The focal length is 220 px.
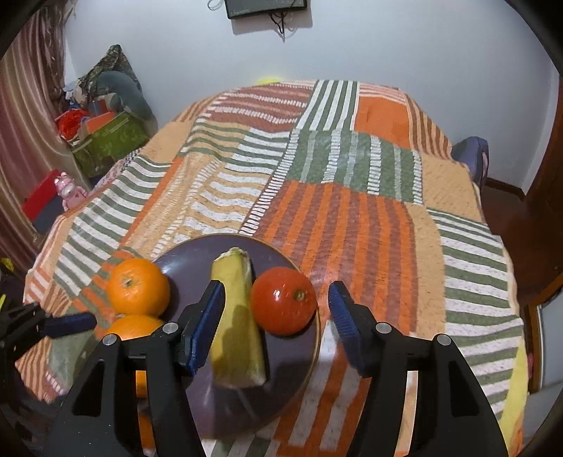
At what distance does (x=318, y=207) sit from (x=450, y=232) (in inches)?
6.54

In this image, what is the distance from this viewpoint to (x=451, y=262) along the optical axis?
6.73 inches

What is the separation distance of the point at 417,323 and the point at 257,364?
132 millimetres

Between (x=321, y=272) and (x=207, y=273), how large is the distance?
0.11m

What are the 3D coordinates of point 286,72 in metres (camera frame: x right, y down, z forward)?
(0.061, -0.850, 0.925)

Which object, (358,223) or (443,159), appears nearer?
(358,223)

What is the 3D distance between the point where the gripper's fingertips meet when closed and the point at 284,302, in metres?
0.01

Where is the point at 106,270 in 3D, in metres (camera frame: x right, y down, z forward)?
(-0.230, 0.050, 0.227)

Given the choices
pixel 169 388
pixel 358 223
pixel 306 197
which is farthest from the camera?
pixel 306 197

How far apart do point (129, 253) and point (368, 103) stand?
50.5cm

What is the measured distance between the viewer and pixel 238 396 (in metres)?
0.13

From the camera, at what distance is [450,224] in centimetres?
20.7

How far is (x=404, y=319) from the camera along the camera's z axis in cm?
14.7

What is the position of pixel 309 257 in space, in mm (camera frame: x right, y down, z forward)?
(32, 23, 201)

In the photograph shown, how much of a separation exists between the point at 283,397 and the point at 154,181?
0.36 meters

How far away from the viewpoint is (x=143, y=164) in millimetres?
341

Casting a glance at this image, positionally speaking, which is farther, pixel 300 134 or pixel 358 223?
pixel 300 134

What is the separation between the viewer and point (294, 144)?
1.110 feet

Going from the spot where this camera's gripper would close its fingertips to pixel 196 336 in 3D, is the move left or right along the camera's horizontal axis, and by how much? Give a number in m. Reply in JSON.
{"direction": "left", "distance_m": 0.031}

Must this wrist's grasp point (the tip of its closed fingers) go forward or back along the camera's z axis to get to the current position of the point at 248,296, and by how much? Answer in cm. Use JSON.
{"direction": "forward", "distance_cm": 2.8}

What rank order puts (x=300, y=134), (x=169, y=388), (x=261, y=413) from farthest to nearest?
(x=300, y=134) > (x=261, y=413) > (x=169, y=388)

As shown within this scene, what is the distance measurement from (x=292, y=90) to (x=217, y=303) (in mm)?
484

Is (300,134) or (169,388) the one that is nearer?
(169,388)

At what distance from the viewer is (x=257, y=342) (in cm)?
13.3

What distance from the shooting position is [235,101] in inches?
15.63

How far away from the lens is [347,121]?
340 mm

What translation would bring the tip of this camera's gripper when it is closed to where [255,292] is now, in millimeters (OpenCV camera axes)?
(-14, 5, 19)
